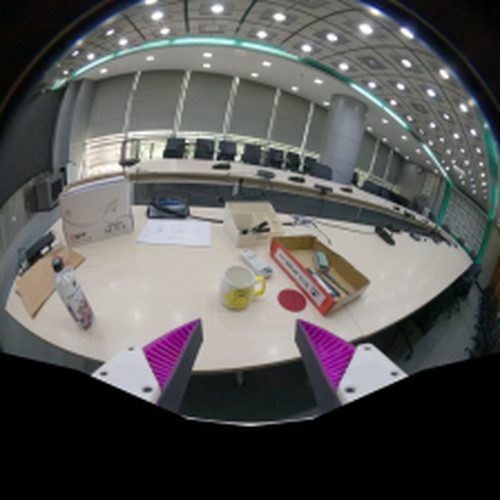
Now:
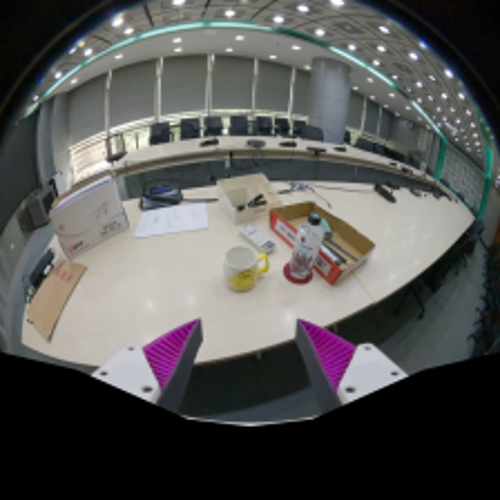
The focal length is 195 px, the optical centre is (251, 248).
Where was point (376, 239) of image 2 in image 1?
[371, 277]
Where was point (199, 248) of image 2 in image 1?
[199, 264]
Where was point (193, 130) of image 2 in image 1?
[207, 151]
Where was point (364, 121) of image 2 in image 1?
[374, 164]
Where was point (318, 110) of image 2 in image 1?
[330, 149]
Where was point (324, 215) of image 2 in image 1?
[324, 250]
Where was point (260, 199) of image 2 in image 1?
[264, 226]
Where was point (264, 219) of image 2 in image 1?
[265, 246]
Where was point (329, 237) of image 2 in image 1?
[325, 271]
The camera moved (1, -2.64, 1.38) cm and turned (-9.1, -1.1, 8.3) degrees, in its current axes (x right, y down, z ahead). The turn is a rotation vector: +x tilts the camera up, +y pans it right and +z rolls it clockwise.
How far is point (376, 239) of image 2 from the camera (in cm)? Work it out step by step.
In image 1: (371, 277)
Lens distortion: too large to triangulate
Depth by eye ~ 71.4 cm
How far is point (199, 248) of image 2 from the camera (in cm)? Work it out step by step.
In image 1: (199, 264)
Lens distortion: small
With the camera's turn undone = (199, 264) rotated by (9.1, 1.1, -8.3) degrees = (204, 240)
Disparity in y = 240 - 248 = -8 px, too small to triangulate
Depth by eye ~ 61.5 cm
